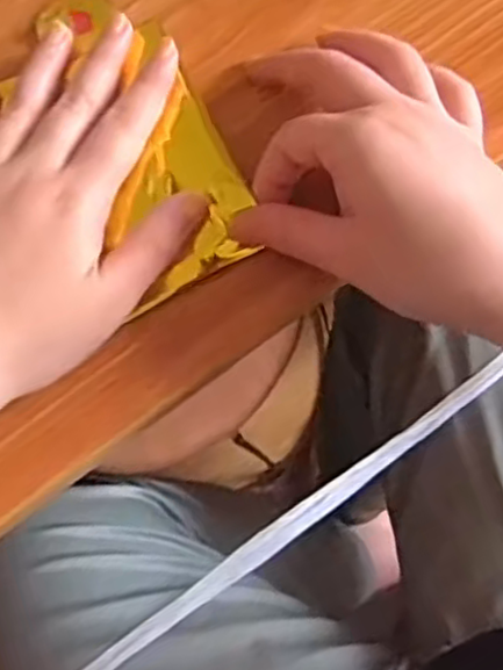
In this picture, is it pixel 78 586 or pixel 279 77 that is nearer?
pixel 279 77

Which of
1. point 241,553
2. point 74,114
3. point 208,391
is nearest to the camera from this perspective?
point 74,114

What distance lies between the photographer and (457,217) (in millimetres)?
274

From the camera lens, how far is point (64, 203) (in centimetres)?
31.9

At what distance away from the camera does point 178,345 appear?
34.4 centimetres

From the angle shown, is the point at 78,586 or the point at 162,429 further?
the point at 162,429

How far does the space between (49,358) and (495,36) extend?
242mm

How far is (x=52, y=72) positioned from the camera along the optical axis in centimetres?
34.9

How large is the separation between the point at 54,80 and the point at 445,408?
1.070 feet

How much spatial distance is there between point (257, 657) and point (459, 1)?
16.04 inches

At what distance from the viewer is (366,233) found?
0.287 meters

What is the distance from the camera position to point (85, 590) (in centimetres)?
58.0

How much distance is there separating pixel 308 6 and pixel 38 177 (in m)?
0.149

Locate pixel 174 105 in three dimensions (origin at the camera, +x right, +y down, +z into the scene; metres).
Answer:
(-0.034, -0.100, 0.346)

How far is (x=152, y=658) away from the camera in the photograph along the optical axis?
0.549 metres

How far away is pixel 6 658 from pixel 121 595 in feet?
0.256

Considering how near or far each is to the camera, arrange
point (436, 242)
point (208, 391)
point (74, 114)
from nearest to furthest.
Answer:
point (436, 242) < point (74, 114) < point (208, 391)

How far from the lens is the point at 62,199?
1.050ft

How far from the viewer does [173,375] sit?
33.8 cm

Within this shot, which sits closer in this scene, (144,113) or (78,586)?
(144,113)

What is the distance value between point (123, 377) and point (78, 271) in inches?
1.95

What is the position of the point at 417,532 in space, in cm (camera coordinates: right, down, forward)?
(11.0, 12.8, 54.4)

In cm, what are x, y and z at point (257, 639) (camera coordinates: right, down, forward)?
(0.6, 19.2, 55.2)
